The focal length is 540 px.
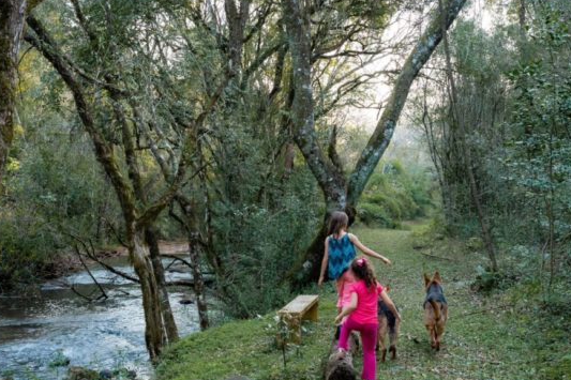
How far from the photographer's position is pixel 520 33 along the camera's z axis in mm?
18187

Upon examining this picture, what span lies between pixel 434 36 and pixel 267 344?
869 centimetres

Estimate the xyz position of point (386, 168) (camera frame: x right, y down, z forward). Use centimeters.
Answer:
(663, -141, 3590)

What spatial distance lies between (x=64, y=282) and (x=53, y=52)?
1434 centimetres

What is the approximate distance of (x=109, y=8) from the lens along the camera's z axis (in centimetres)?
1097

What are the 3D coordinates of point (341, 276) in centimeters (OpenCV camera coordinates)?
(79, 123, 770)

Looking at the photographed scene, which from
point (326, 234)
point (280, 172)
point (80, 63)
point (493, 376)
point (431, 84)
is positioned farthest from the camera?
point (431, 84)

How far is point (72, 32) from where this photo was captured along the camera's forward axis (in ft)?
37.9

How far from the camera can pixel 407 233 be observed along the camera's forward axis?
25.3 meters

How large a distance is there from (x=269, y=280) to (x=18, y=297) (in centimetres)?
1029

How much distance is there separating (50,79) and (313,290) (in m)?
7.90

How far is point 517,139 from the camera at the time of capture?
1026 centimetres

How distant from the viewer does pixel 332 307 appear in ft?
37.1

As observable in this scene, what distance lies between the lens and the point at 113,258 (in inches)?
952

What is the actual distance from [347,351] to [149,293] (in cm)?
480

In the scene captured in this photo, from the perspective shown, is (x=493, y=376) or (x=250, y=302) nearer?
(x=493, y=376)

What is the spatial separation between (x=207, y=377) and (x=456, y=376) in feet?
11.2

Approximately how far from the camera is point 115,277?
20.1m

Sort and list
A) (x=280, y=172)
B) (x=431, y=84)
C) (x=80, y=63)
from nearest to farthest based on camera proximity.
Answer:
1. (x=80, y=63)
2. (x=280, y=172)
3. (x=431, y=84)

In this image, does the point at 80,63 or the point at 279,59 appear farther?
the point at 279,59

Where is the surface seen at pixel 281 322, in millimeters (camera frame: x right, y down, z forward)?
(-65, 1968, 8037)

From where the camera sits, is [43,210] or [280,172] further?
[280,172]

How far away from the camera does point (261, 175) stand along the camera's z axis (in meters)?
14.3
